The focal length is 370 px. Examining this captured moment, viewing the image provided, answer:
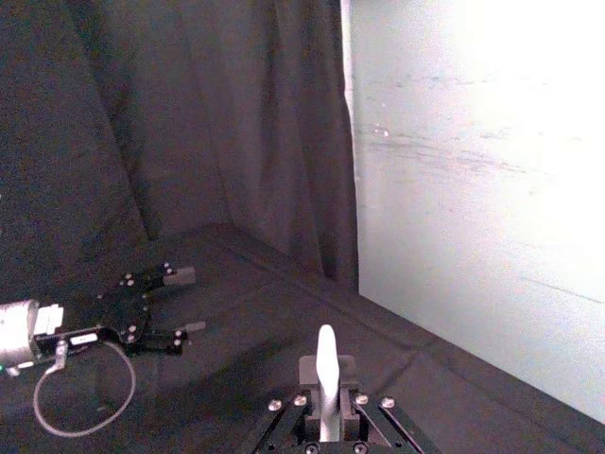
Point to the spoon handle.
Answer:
(325, 355)

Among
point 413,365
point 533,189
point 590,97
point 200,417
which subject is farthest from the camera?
point 533,189

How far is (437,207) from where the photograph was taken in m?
0.76

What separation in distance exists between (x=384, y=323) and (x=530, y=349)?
0.40m

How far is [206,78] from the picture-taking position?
0.76 metres

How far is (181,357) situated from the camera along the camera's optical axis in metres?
0.47

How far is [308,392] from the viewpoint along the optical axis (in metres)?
0.14

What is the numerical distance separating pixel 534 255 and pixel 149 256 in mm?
725

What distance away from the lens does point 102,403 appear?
42.0cm

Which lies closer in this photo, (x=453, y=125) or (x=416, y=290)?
(x=453, y=125)

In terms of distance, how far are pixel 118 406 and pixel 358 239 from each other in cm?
68.2

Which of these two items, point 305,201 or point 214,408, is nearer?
point 214,408

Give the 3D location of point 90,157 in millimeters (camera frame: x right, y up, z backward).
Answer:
(-407, 135, -711)

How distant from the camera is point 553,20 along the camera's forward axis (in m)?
0.52

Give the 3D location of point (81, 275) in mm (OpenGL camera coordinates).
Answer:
(-423, -92, -709)

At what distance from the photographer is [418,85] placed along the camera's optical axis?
710mm

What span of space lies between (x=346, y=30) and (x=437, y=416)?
29.17 inches

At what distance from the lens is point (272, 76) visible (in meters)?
0.80
